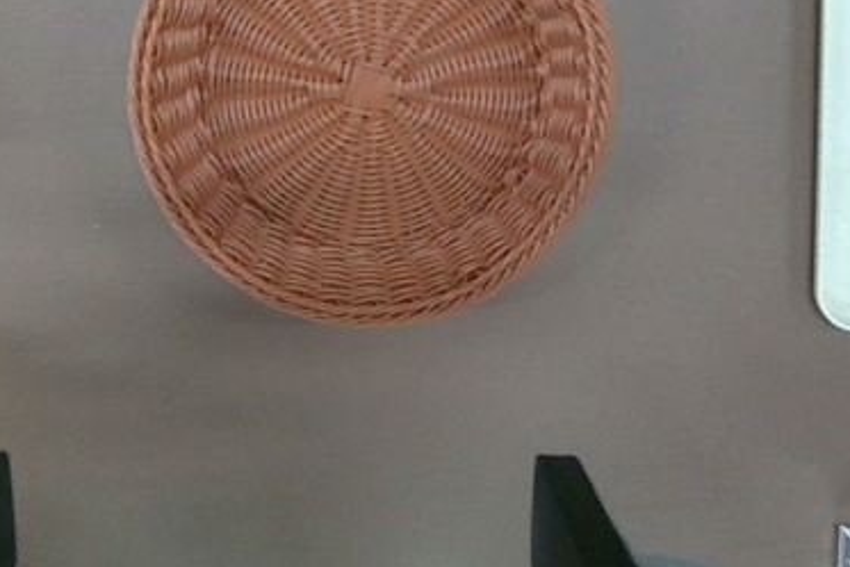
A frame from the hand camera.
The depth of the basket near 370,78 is 57.4cm.
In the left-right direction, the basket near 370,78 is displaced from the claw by 3.0cm to the right.
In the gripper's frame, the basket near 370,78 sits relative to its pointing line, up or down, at 5.2cm up.
